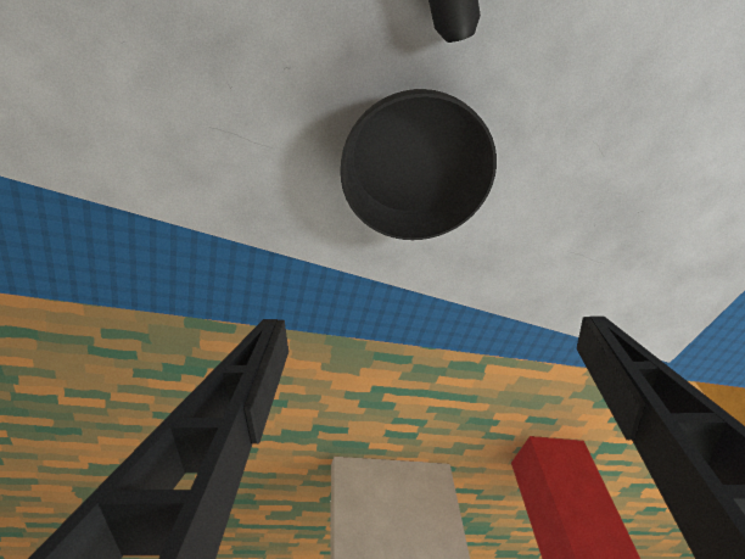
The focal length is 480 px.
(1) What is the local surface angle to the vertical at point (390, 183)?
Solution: About 90 deg
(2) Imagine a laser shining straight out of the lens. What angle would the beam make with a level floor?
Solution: About 52 deg
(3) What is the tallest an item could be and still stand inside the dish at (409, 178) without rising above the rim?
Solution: About 0.8 inches
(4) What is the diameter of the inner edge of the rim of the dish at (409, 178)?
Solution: About 3.2 inches
